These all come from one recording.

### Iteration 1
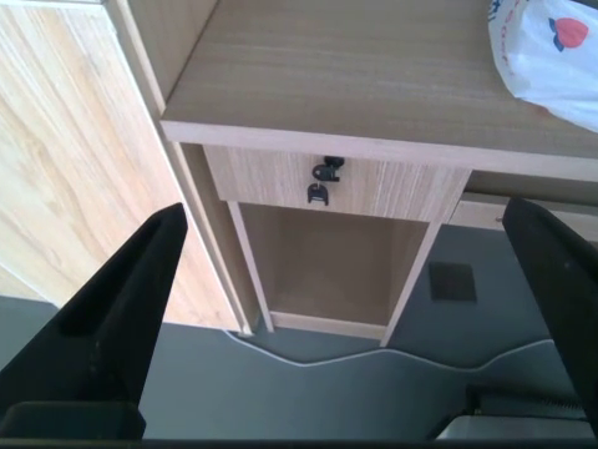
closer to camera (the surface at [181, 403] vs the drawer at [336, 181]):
the drawer at [336, 181]
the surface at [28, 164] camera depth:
52.3 cm

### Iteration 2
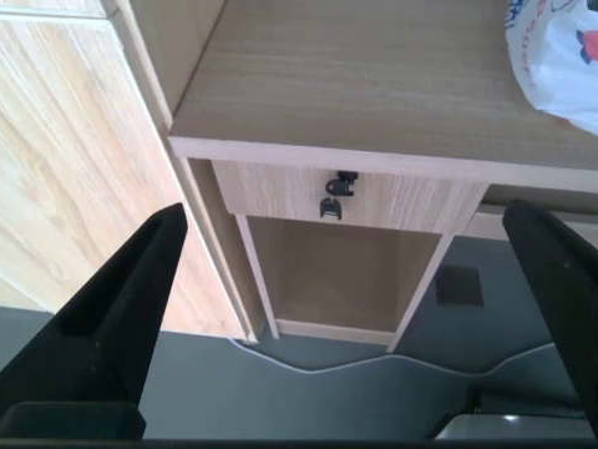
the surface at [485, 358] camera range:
95.6 cm
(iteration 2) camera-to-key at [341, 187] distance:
42.3 cm

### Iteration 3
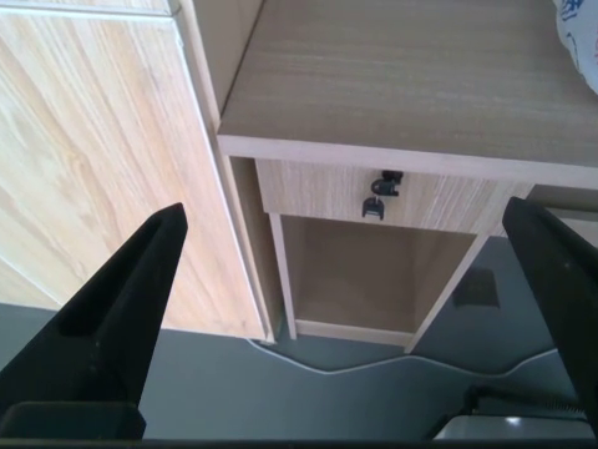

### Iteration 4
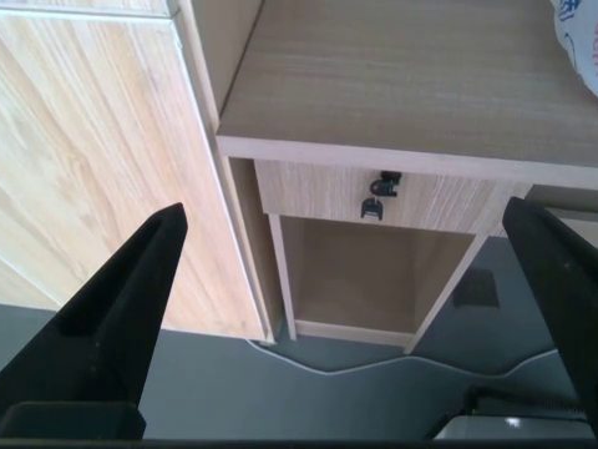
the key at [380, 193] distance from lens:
43.3 cm
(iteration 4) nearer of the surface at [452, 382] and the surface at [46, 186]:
the surface at [46, 186]
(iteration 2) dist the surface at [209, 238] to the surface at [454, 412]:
70.2 cm
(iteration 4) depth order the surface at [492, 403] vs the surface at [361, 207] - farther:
the surface at [492, 403]
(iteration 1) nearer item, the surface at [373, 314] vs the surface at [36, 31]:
the surface at [36, 31]
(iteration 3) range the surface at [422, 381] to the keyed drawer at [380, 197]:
64.9 cm
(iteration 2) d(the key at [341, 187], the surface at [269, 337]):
67.0 cm
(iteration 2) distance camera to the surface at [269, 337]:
100.2 cm
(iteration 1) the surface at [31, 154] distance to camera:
50.4 cm
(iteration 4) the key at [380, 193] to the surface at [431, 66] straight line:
15.8 cm
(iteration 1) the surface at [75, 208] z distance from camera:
59.9 cm
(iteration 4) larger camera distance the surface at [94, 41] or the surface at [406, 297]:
the surface at [406, 297]
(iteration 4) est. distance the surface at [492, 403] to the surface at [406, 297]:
30.5 cm
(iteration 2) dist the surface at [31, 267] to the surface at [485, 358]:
98.2 cm
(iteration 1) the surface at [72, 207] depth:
59.6 cm
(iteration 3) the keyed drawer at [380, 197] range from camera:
45.7 cm
